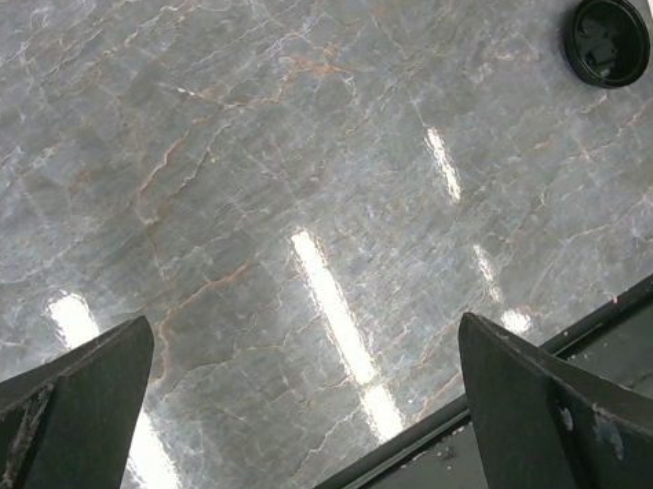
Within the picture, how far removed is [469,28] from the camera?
483 mm

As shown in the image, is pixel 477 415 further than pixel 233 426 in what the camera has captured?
No

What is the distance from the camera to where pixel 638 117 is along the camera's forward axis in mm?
545

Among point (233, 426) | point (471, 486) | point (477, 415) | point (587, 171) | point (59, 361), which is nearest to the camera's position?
point (59, 361)

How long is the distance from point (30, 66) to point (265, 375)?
27.6 cm

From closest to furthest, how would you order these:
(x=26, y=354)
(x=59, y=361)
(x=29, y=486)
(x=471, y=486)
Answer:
(x=29, y=486) < (x=59, y=361) < (x=26, y=354) < (x=471, y=486)

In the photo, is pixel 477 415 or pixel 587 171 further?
pixel 587 171

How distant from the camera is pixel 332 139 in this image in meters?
0.436

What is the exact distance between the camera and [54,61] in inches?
14.58

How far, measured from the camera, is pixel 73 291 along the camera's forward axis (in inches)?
14.52

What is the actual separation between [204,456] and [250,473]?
0.125 ft

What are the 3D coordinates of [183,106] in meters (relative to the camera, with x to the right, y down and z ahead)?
(-0.106, -0.102, 0.399)

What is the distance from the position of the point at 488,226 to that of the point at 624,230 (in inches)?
6.22

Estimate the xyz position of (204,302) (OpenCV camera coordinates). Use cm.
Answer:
(-9.1, 4.3, 39.9)

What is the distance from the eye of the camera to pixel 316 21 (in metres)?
0.435

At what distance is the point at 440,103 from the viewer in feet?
1.542

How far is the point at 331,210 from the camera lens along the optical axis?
43.4 cm

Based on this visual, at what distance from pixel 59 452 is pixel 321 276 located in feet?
1.115

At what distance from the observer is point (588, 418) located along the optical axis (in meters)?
0.081

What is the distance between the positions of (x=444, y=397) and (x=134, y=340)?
0.378 m

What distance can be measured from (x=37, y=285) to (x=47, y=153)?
9.1cm

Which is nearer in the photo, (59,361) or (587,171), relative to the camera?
(59,361)

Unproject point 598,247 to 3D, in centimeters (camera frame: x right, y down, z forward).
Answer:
(26.0, 0.3, 52.3)
